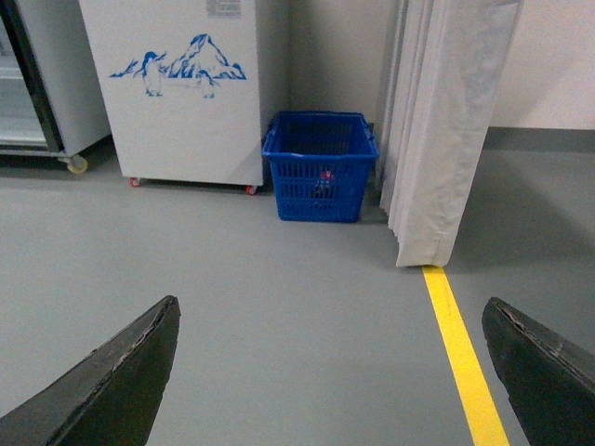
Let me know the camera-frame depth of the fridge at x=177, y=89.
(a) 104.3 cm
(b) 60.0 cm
a
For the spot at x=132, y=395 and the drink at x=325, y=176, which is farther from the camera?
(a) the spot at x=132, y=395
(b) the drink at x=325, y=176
b
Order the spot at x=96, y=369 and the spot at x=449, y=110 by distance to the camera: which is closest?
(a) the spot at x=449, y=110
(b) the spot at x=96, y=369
b
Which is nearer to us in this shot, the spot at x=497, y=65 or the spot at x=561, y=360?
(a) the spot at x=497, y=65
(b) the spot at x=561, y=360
b
